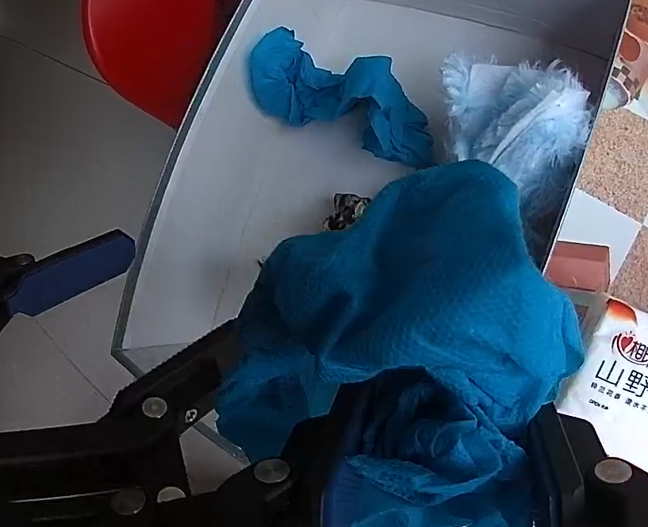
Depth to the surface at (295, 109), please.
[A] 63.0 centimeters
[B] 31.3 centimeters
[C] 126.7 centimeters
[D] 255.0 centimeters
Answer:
[B]
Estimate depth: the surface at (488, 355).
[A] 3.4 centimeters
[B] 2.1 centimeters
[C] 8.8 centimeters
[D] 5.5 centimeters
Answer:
[C]
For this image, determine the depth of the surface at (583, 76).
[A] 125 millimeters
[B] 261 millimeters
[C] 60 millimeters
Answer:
[B]
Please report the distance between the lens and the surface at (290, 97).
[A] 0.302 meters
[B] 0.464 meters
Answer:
[A]
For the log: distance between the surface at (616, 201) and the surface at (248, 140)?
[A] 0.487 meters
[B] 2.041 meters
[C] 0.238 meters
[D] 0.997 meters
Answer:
[C]
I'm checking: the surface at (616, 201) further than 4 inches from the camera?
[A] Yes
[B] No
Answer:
[A]
